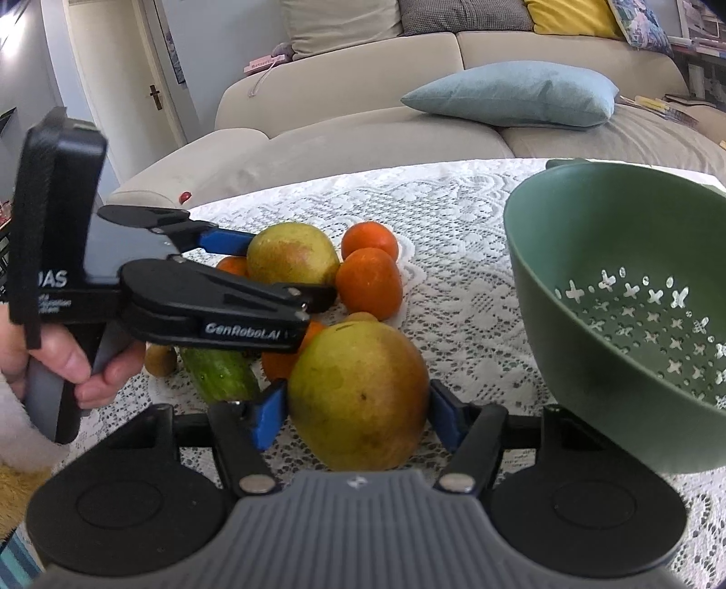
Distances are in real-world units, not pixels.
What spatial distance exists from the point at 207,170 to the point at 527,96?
2.729 ft

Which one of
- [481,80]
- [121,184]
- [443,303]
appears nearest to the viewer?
[443,303]

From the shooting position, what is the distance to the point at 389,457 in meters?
0.109

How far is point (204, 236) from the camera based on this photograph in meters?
0.212

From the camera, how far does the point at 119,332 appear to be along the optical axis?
143 millimetres

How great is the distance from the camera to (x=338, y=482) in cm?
5.5

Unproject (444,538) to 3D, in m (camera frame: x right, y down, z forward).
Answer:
(0.013, 0.035, 0.041)

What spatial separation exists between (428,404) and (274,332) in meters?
0.073

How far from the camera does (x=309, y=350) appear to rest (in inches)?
4.91

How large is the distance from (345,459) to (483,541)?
0.075m

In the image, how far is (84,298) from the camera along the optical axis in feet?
0.323

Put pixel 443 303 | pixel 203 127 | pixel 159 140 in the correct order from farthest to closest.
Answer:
pixel 159 140 → pixel 203 127 → pixel 443 303

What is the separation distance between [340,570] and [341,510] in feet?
0.041

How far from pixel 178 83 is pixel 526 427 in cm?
318.7

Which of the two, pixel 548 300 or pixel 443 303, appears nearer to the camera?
pixel 548 300

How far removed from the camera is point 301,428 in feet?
0.386

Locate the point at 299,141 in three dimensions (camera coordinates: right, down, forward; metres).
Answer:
(-0.143, -0.397, 0.747)

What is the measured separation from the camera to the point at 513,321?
0.643 ft

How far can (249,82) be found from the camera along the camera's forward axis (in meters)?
1.093

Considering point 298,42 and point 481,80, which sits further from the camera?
point 298,42

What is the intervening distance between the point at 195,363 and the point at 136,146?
2790 millimetres

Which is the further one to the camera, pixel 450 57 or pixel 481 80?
pixel 450 57

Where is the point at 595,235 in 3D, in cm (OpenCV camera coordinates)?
(15.7, -4.7, 18.3)
